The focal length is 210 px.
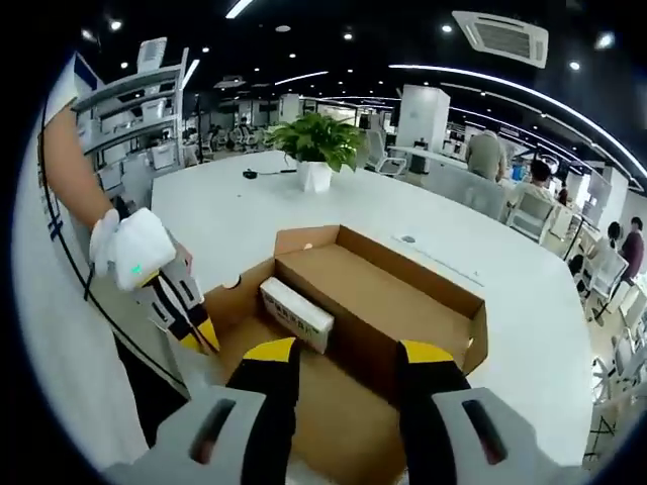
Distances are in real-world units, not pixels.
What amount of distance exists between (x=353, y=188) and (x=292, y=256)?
26.56 inches

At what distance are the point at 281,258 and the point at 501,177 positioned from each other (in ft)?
9.43

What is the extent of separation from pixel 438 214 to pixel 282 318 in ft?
2.34

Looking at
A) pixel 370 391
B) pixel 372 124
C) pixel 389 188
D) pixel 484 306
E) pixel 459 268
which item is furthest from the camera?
pixel 372 124

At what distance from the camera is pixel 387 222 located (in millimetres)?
660

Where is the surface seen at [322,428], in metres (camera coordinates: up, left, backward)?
(-0.213, 0.020, -0.184)

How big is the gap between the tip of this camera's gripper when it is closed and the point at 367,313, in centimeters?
11.8

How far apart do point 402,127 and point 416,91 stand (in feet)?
3.60

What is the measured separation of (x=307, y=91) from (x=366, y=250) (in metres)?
7.07

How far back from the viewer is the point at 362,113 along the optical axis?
5348mm

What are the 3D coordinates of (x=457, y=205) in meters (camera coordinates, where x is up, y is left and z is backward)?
(0.210, -0.579, -0.929)

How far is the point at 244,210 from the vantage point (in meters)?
0.65

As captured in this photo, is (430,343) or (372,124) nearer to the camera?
(430,343)

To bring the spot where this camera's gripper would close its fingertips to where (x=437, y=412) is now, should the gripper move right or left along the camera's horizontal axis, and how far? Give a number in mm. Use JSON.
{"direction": "right", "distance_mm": 20}

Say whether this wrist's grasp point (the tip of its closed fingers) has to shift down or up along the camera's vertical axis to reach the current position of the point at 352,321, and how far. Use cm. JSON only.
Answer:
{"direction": "down", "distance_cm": 3.1}

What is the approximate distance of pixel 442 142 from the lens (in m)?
4.63

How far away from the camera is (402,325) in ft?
0.78

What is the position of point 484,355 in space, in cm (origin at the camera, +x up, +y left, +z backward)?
(-10.7, -14.4, -15.7)

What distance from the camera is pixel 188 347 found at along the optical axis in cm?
18.7

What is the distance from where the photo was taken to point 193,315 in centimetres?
19.7

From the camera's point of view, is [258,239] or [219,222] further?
[219,222]

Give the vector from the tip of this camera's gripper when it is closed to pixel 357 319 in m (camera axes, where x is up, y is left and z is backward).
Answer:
(-0.027, -0.008, -0.107)

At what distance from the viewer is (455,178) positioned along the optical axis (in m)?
1.19

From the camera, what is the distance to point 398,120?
185.82 inches

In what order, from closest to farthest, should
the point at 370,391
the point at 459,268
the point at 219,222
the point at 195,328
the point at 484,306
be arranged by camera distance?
the point at 195,328, the point at 370,391, the point at 484,306, the point at 459,268, the point at 219,222

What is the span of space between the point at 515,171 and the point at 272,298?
5607 mm

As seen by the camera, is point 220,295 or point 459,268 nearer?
point 220,295
